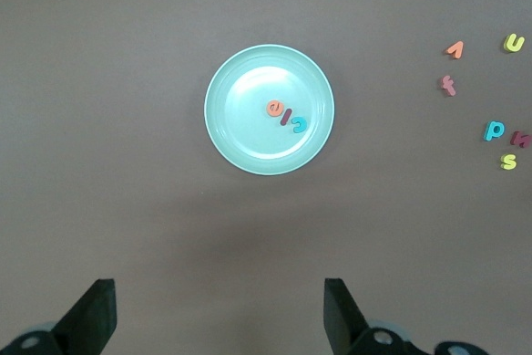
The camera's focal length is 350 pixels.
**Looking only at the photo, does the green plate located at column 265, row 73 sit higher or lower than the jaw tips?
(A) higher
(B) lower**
A

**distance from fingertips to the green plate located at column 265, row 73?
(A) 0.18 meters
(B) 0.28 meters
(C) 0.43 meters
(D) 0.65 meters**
C

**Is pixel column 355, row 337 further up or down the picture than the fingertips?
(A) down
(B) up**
A

